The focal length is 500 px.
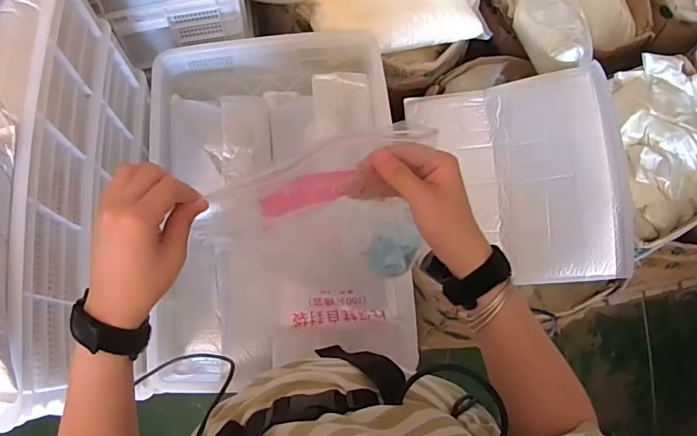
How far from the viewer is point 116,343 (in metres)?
0.329

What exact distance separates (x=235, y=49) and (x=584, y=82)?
658mm

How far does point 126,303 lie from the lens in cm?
32.4

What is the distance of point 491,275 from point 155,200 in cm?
27.1

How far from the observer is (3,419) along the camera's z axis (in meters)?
0.373

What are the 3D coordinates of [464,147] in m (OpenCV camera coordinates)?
(0.235, -0.137, 0.986)

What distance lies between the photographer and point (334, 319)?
27.04 inches

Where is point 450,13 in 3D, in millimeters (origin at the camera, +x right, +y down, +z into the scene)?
(216, -395, 926)

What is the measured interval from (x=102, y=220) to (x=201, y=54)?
0.631 m

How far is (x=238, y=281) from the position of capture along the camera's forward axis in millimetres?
761

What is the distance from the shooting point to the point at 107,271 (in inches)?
12.57

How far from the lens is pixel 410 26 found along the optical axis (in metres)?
0.905

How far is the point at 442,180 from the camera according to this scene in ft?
1.299

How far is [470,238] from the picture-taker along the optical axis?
402 millimetres

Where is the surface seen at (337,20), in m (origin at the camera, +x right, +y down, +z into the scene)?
(-0.011, -0.378, 0.919)
